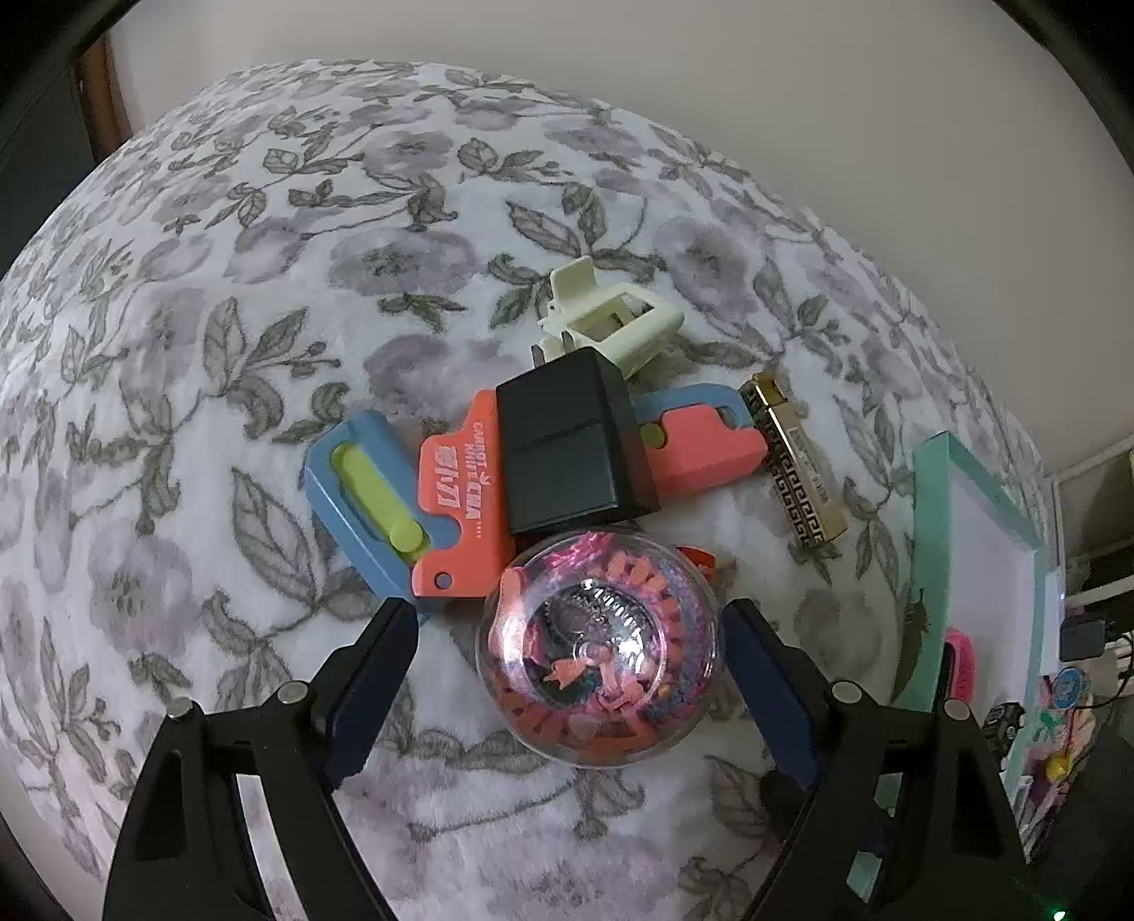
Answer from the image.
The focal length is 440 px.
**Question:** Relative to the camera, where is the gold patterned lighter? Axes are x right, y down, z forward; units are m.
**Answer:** (0.098, -0.007, 0.166)

